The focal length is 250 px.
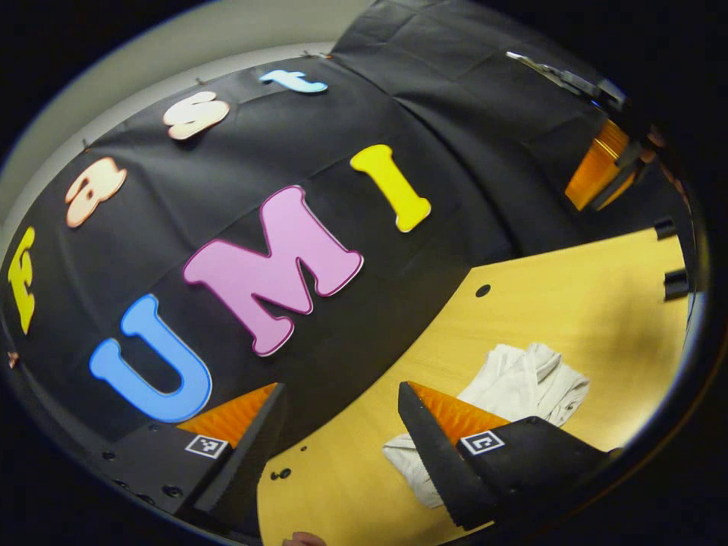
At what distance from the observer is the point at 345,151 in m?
0.545

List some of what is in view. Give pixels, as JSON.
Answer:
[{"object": "wooden table", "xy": [576, 287]}, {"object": "white trousers", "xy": [522, 378]}]

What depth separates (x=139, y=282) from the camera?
334 millimetres

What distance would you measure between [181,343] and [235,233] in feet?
0.913

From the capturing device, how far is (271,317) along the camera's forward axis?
44.5 centimetres

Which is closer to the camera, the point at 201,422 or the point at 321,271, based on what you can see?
the point at 201,422

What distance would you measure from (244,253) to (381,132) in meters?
0.544

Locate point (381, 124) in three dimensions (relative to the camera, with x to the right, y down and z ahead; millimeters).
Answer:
(66, -505, 603)

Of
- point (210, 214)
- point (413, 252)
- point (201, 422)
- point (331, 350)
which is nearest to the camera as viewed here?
point (201, 422)

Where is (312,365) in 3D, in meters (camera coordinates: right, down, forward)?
(-0.109, 0.226, 0.481)

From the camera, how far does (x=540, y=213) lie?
2.034ft

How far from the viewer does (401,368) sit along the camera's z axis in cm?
57.4

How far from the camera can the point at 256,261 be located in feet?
1.447

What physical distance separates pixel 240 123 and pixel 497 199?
787 millimetres

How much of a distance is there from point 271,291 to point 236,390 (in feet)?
0.860

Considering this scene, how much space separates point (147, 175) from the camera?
338 millimetres

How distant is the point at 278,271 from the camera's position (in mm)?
458

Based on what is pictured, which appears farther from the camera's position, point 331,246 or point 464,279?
point 464,279
